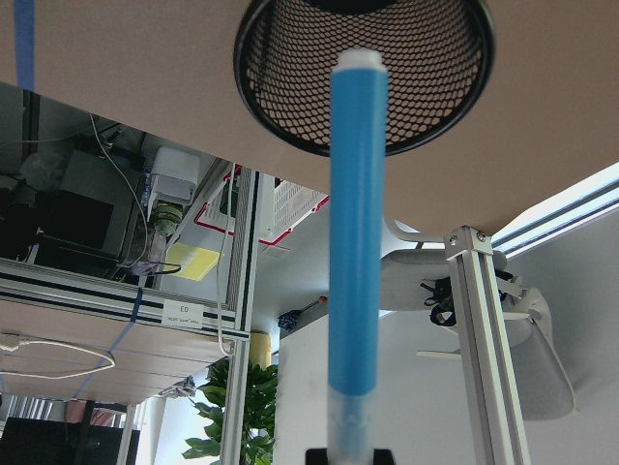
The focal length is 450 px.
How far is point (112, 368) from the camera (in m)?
1.241
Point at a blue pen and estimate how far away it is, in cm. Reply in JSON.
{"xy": [360, 73], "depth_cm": 9.0}
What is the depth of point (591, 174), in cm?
37.7
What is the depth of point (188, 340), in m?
0.971
